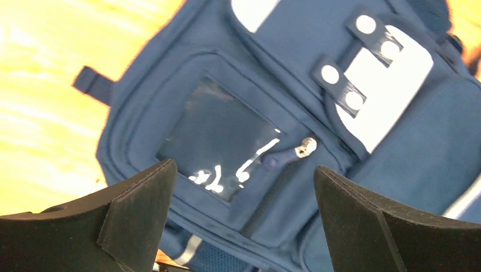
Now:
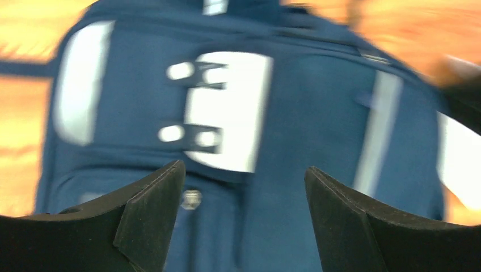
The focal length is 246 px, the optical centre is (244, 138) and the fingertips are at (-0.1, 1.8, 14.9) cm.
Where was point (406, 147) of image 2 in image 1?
out of view
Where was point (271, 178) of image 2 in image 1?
[384, 165]
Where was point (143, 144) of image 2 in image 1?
[295, 68]
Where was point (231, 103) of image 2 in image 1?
[388, 81]
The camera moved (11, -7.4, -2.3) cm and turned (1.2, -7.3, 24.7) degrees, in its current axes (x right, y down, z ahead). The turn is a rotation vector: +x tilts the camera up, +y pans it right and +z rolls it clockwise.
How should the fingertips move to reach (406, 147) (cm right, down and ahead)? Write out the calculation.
In image 1: out of view, so can't triangulate
Estimated depth ≈ 23.0 cm
Right of the camera ≈ 15.4 cm
Down from the camera ≈ 0.8 cm
From the fingertips = (right, down, depth) - fingertips = (15.4, 0.8, 23.0) - (-0.1, 1.8, 14.9) = (15.5, -1.0, 8.1) cm
Between the fingers? no
